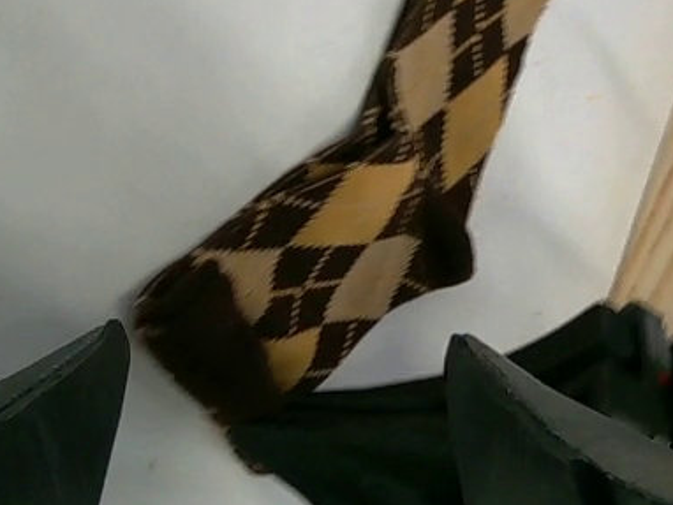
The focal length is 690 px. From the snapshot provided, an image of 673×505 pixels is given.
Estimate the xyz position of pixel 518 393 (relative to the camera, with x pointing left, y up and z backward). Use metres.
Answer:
(-0.028, -0.022, -0.107)

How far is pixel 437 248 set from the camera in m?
0.283

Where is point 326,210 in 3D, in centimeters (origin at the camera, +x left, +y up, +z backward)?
(0.3, 1.4, -23.7)

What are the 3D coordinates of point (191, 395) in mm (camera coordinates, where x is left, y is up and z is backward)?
(47, -46, -220)

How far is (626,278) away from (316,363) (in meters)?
0.269

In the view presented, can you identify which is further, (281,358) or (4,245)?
(281,358)

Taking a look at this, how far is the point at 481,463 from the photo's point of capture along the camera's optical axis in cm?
11.9

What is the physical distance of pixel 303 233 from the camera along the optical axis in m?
0.234

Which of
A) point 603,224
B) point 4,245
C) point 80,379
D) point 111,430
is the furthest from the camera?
point 603,224

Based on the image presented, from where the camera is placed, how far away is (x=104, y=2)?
18.3 cm

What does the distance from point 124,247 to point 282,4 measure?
3.70 inches

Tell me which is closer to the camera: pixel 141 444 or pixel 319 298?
pixel 141 444

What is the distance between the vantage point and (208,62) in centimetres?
21.0

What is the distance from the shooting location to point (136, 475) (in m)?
0.219

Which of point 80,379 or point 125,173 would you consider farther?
point 125,173

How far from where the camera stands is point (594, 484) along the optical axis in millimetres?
73

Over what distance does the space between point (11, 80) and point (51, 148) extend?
0.020 meters

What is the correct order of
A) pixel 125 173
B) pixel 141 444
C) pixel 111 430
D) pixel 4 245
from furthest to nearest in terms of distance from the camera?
pixel 141 444 > pixel 125 173 > pixel 4 245 > pixel 111 430

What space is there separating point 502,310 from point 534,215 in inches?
2.04

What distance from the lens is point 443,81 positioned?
268mm

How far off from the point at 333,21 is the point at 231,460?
0.523 ft

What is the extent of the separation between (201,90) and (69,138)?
0.044m

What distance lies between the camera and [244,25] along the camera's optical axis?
216 millimetres
